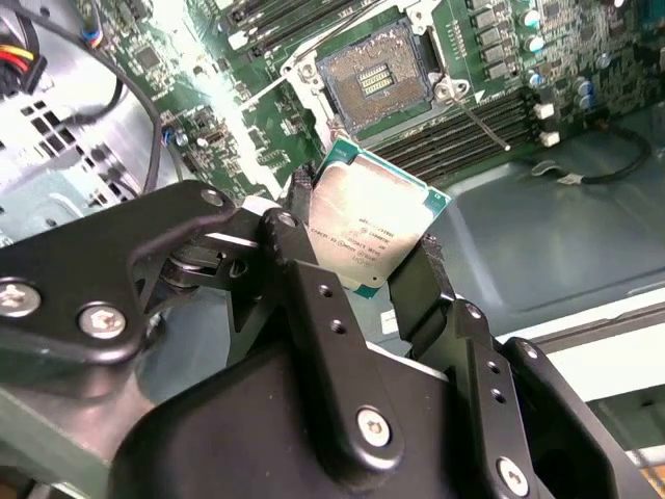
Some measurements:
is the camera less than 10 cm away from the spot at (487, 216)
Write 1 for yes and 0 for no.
0
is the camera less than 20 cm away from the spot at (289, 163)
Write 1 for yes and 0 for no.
0
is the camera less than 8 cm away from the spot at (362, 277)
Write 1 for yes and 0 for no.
0
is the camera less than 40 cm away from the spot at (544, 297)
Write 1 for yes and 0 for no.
1
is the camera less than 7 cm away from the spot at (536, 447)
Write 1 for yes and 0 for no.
0
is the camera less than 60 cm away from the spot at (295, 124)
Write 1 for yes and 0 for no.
1
